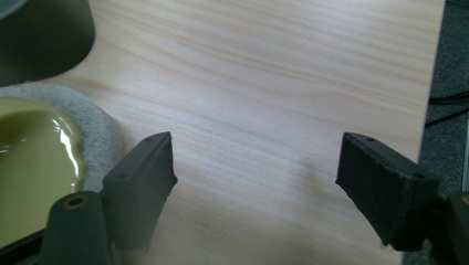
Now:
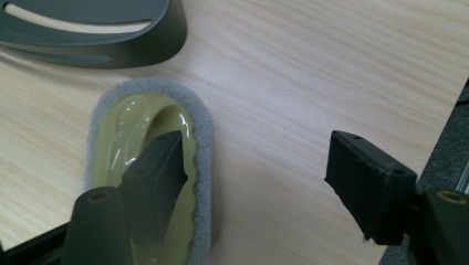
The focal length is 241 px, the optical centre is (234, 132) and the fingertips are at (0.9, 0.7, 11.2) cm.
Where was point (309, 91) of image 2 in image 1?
[248, 86]
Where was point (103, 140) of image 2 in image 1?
out of view
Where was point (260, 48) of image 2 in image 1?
[184, 45]
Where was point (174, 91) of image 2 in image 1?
[57, 97]
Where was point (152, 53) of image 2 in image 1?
[42, 64]
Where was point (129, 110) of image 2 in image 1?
out of view
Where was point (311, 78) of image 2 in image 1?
[249, 72]
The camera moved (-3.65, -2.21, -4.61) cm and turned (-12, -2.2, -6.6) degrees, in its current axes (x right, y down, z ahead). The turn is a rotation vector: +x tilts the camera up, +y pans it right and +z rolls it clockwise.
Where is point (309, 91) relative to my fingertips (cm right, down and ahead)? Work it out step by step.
In image 1: (248, 86)
Lens distortion: small
With the camera's turn undone = (248, 86) rotated by (12, 2.2, 6.6) degrees = (267, 33)
Parallax in y = 33 − 91 = -58 px
Pixels from centre = 33 − 132 = -99 px
Depth = (focal length × move down − pixels from centre × move ahead) / parallax = (241 × (-2.21) − (-99) × (-4.61)) / (-58) = (-532.61 − 456.39) / (-58) = -989 / (-58) = 17.1 cm
Right of the camera = (x − centre x) × depth / focal length = (309 − 234) × 17.1 / 241 = 5.3 cm
Down from the camera = (y − centre y) × depth / focal length = (91 − 132) × 17.1 / 241 = -2.9 cm
From the fingertips = (right, down, depth) − fingertips = (5.3, -2.9, 17.1) − (0.9, 0.7, 11.2) = (4.4, -3.6, 5.9) cm
Between the fingers? no
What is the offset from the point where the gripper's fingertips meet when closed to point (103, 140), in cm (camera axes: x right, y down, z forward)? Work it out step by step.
In image 1: out of view, so can't triangulate
Estimated depth ≈ 13.9 cm
Right of the camera = (x − centre x) × depth / focal length = (103 − 234) × 13.9 / 241 = -7.6 cm
Down from the camera = (y − centre y) × depth / focal length = (140 − 132) × 13.9 / 241 = 0.5 cm
From the fingertips = (right, down, depth) − fingertips = (-7.6, 0.5, 13.9) − (0.9, 0.7, 11.2) = (-8.5, -0.2, 2.7) cm
Between the fingers? no
